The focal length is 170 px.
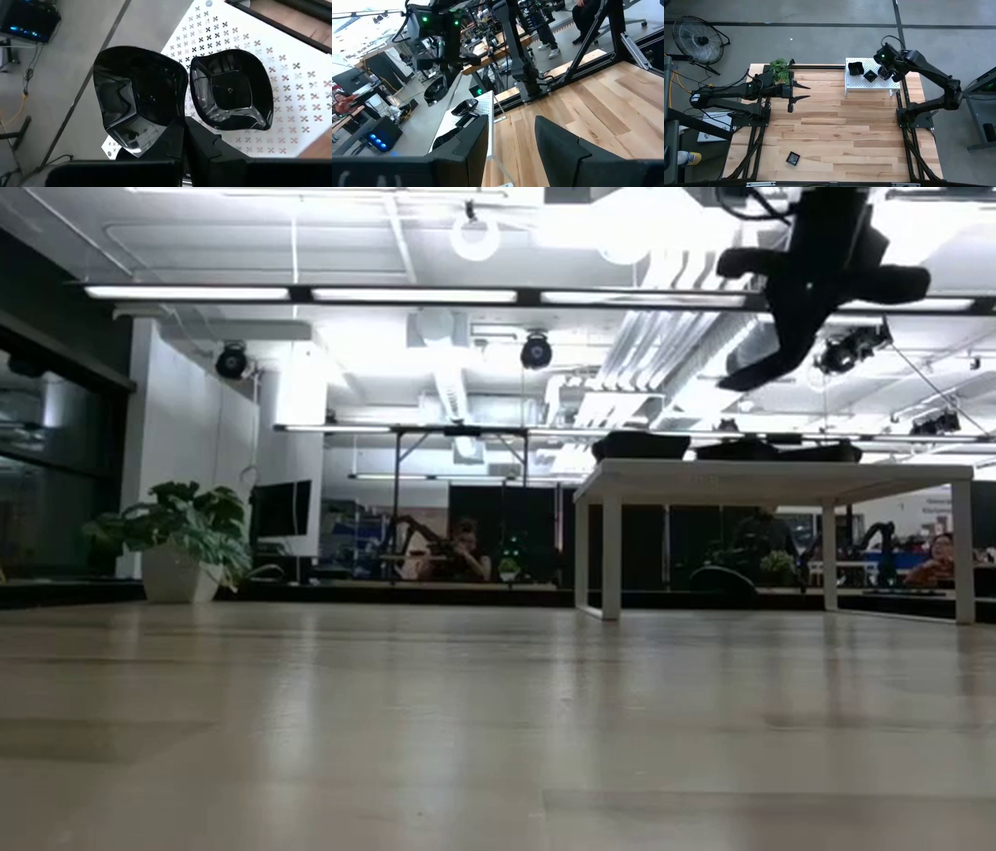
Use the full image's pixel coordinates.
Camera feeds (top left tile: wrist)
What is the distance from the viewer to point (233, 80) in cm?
18.4

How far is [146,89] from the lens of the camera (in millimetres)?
134

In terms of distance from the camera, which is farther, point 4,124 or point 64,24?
point 4,124

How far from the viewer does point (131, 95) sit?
5.47 inches

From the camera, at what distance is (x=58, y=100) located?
2.152 meters

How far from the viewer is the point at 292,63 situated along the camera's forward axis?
18.0 centimetres

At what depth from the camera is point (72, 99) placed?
6.566 feet

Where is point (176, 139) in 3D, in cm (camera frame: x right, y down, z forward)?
(0.3, 2.0, 7.2)

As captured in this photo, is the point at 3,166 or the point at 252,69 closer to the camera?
the point at 252,69

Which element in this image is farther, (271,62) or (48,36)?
(48,36)

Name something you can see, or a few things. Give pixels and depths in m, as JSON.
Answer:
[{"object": "glossy black wavy-edged mini plate", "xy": [140, 99], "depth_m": 0.137}]

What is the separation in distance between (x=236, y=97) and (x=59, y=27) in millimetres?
2656

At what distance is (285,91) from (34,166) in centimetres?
317.9

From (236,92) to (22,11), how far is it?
8.635 feet

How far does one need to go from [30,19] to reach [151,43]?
5.542 feet

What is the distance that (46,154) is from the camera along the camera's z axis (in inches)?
87.84

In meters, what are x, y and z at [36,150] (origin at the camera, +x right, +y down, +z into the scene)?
(-1.884, 0.816, 2.358)

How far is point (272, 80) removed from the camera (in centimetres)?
18.9
